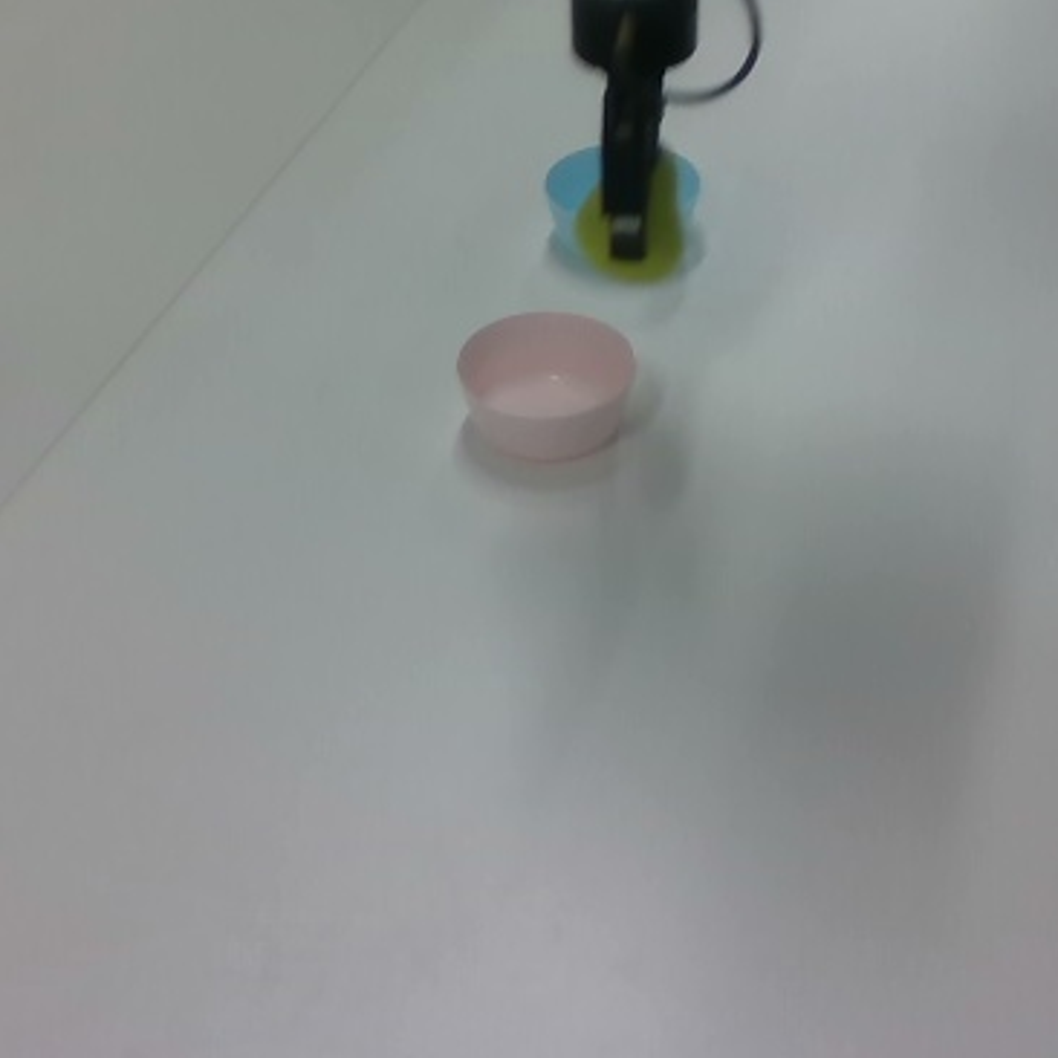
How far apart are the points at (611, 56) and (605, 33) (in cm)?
1.4
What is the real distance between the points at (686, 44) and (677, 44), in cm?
0.8
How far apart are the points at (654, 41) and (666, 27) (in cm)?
1.0
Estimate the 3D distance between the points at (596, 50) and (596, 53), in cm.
0.2
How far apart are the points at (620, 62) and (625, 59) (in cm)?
0.4
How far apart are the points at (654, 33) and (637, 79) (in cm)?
2.9
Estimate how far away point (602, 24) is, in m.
0.998
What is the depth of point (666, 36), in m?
0.996
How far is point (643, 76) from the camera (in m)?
1.009
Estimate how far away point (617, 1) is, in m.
0.986
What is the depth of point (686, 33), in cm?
100.4
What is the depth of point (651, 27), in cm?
99.1
